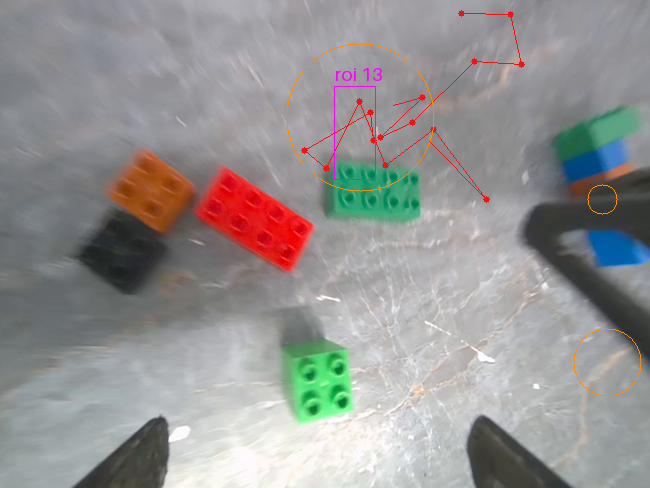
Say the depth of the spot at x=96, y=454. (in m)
0.163
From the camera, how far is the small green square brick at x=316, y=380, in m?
0.164
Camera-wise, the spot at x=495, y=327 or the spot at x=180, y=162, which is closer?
spot at x=180, y=162
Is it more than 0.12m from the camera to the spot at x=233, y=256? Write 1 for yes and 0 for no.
1
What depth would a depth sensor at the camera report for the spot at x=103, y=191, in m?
0.180
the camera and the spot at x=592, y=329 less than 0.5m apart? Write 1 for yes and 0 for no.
1
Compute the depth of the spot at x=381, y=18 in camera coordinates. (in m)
0.257
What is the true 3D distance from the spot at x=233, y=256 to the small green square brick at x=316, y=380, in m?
0.088
